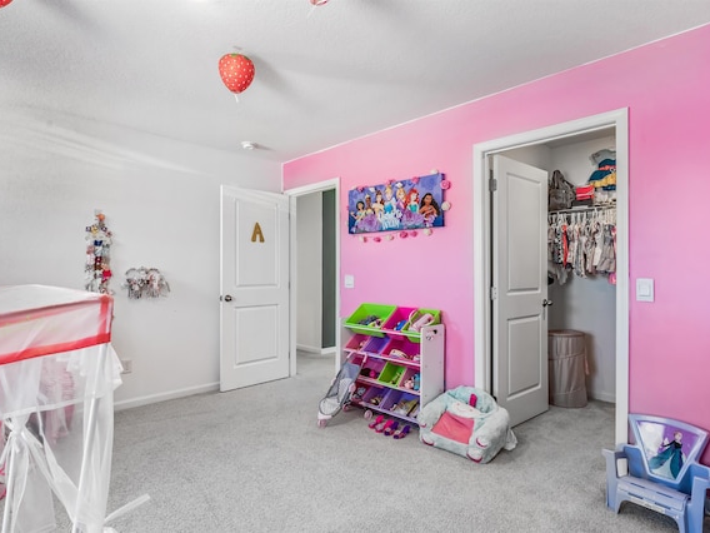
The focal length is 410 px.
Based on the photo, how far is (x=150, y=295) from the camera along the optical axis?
3.52 meters

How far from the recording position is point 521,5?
6.05 ft

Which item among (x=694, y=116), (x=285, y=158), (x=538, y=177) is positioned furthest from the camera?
(x=285, y=158)

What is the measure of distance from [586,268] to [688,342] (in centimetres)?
144

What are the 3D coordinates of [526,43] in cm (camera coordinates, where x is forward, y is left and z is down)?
(216, -89, -116)

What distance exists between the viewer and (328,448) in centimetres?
262

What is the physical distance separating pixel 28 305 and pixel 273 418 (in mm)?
2422

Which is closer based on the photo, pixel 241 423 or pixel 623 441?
pixel 623 441

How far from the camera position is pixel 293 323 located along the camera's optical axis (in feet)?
14.5

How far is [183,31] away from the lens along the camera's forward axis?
200 cm

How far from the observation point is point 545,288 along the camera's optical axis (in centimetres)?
341

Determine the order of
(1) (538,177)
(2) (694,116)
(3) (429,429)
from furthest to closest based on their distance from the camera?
1. (1) (538,177)
2. (3) (429,429)
3. (2) (694,116)

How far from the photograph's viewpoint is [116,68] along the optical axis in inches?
92.8

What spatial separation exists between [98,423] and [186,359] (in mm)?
2984

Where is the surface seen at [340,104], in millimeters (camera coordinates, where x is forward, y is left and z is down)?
(2914, 104, -1145)

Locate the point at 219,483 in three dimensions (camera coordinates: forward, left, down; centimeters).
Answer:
(218, 73, 116)

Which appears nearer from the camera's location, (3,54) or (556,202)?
(3,54)

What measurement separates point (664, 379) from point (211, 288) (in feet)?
11.4

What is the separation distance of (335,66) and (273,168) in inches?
87.3

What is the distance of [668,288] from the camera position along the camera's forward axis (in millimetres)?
2129

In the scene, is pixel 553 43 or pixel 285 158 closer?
pixel 553 43

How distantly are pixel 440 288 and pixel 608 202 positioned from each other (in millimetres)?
1606

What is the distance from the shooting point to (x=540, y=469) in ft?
7.72
